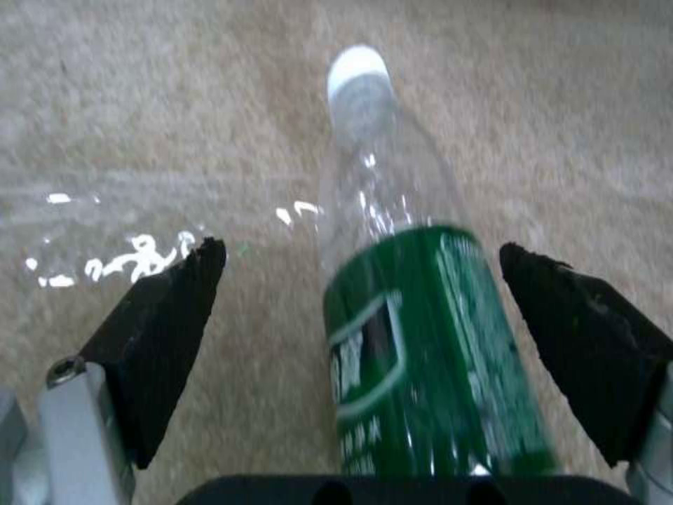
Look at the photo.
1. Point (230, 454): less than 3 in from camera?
No.
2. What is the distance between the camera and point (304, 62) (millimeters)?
222 mm.
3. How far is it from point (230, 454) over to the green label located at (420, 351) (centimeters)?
7.9 cm.
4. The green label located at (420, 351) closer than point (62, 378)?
No.
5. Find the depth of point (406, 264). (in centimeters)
9.8 cm.
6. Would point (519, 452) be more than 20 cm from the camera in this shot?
No.
